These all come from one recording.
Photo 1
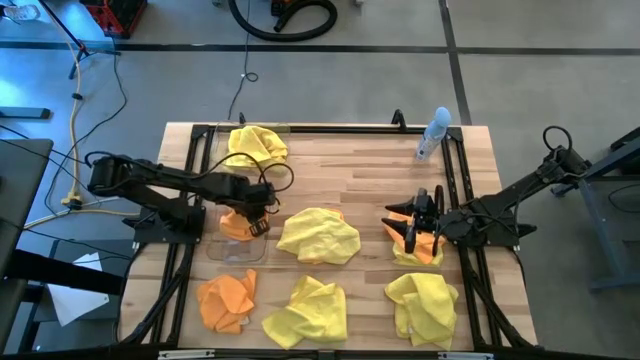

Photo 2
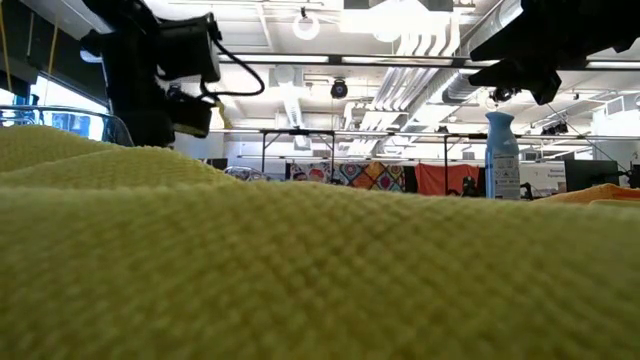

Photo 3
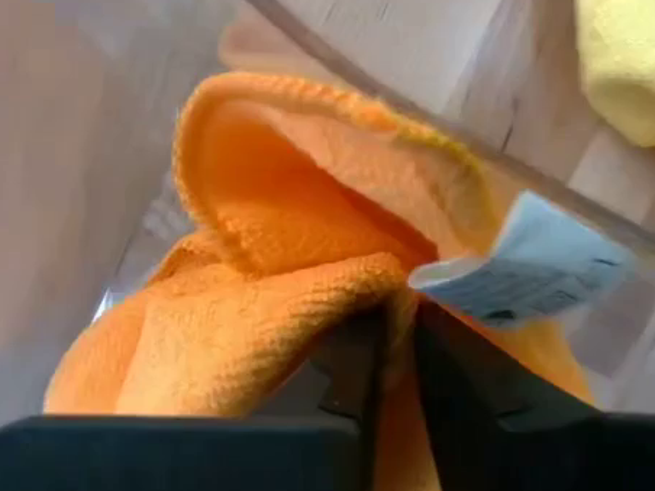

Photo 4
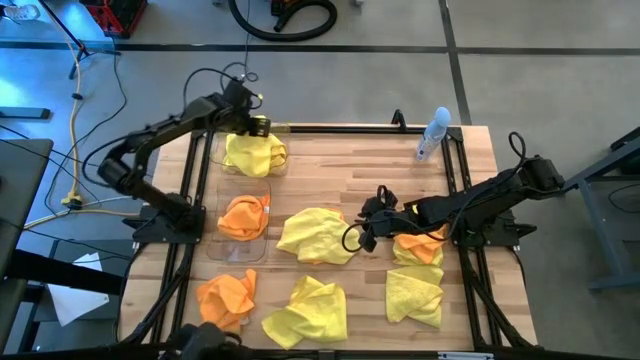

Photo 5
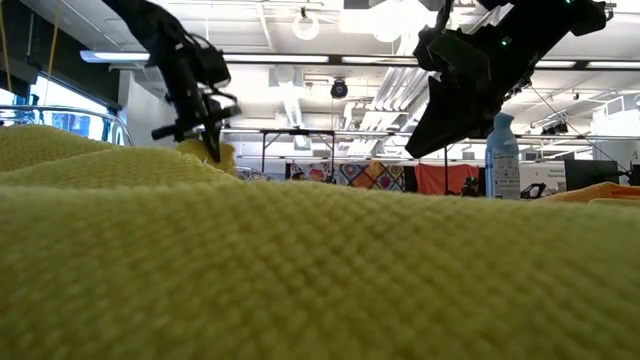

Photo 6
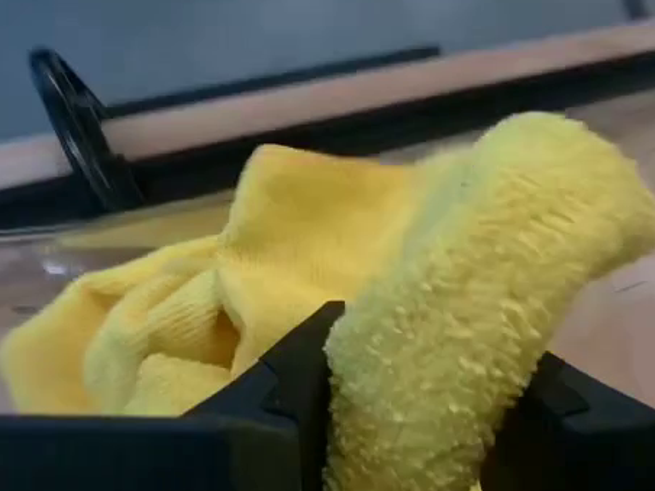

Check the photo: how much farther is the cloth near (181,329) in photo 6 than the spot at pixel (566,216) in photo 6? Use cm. 6.1 cm
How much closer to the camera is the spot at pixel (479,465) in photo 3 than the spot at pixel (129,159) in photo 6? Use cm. 15.8 cm
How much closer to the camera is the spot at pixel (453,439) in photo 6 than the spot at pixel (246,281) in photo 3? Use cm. 3.5 cm
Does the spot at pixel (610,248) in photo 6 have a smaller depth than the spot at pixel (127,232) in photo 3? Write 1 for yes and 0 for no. 1
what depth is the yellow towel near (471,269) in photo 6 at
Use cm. 6.8 cm
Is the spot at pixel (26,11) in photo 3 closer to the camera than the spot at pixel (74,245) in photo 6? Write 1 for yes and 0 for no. 1
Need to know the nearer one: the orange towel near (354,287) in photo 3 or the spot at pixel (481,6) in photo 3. the orange towel near (354,287) in photo 3
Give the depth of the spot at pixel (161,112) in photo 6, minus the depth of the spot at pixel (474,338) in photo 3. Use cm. 15.6 cm
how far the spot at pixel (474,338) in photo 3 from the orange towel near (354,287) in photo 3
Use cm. 2.3 cm
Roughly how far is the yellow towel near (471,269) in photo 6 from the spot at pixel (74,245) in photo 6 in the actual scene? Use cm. 21.1 cm
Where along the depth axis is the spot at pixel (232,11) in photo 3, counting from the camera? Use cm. 13.9 cm
